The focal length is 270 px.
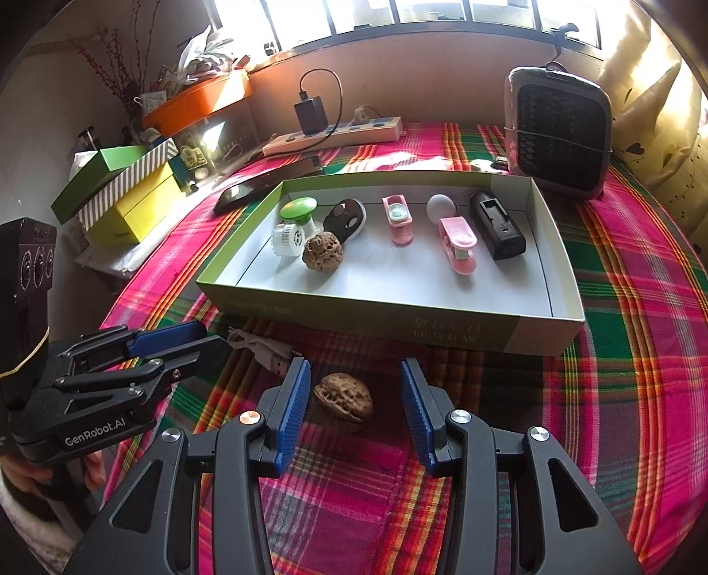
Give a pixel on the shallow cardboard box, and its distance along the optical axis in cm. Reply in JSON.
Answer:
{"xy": [558, 282], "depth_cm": 13.0}

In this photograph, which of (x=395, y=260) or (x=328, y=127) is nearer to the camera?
(x=395, y=260)

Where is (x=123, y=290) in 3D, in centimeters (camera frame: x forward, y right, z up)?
(28.6, -32.5, 0.9)

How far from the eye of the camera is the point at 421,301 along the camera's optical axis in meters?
0.166

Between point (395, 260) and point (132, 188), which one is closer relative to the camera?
point (395, 260)

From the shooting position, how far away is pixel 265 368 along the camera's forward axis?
0.161 metres

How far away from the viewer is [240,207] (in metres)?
0.326

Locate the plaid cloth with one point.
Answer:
(642,354)

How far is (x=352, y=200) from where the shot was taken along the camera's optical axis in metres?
0.213

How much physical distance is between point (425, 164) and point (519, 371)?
0.858ft

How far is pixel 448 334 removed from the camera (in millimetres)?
131

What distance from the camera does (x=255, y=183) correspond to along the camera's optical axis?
0.346m

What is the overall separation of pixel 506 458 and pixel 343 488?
80 mm

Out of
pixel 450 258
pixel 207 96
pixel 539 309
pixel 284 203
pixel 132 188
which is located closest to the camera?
pixel 539 309

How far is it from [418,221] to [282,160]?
13.04 inches

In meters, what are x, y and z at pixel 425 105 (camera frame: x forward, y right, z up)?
(0.430, 0.145, 0.379)

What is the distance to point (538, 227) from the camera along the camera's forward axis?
0.550 feet

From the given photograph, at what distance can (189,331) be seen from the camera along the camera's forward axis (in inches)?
6.45

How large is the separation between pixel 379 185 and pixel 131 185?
0.411 m
